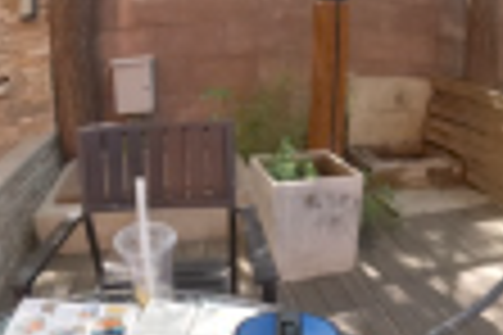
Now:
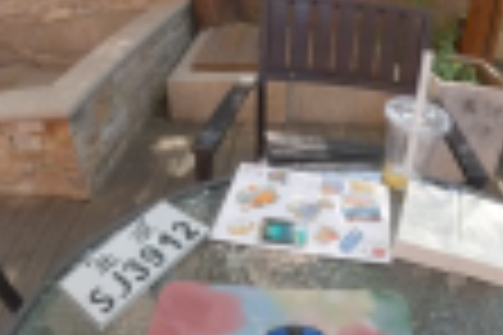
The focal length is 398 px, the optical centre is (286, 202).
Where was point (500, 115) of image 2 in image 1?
[347, 202]
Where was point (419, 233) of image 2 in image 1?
out of view
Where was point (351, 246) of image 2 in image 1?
out of view
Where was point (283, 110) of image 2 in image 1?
hidden
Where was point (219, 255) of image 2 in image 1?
out of view
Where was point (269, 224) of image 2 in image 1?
out of view
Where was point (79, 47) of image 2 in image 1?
out of view
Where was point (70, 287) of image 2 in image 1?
out of view
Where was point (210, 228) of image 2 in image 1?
out of view
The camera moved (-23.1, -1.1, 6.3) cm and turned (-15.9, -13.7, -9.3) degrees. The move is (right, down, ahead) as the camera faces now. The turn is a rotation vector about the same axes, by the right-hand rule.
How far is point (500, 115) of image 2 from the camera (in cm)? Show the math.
Same point in image 1: (347, 202)
Lens distortion: too large to triangulate
Depth ≈ 155.7 cm
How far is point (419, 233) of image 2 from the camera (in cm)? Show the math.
Same point in image 1: out of view, so can't triangulate
Depth ≈ 43.9 cm
